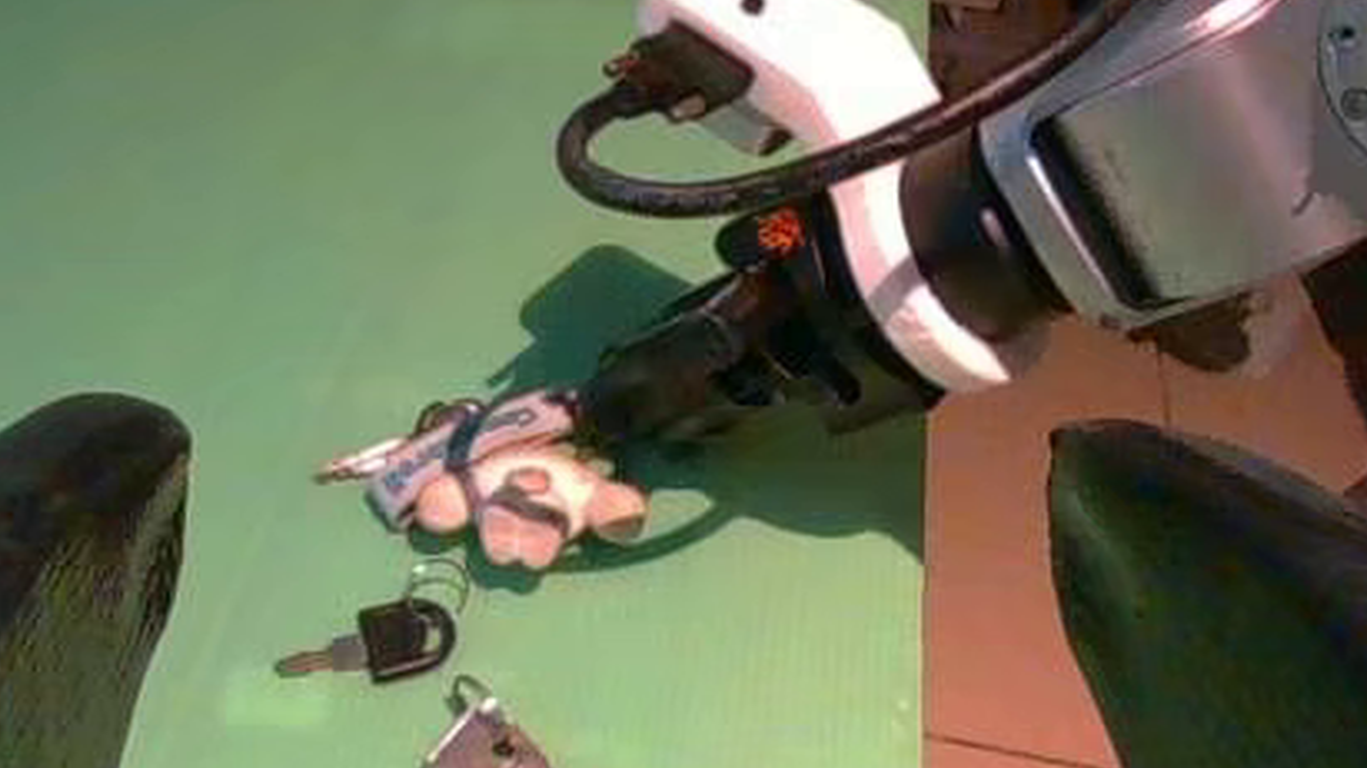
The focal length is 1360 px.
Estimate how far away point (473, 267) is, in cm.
40.0
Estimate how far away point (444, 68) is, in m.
0.470
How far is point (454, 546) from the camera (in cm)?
32.9
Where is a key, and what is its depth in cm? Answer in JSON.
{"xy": [407, 636], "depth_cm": 30.7}
